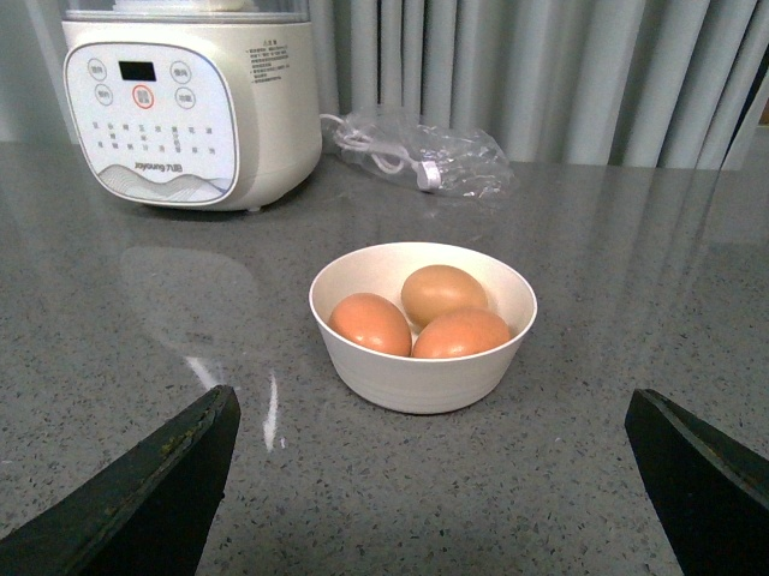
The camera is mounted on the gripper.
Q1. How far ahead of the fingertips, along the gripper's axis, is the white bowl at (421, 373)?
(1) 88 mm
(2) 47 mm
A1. (1) 88 mm

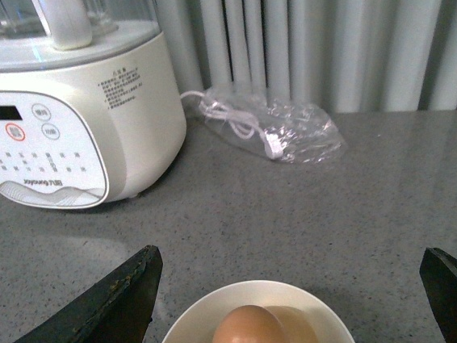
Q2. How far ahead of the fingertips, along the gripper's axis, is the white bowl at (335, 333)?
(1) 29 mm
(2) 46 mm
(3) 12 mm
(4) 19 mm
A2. (2) 46 mm

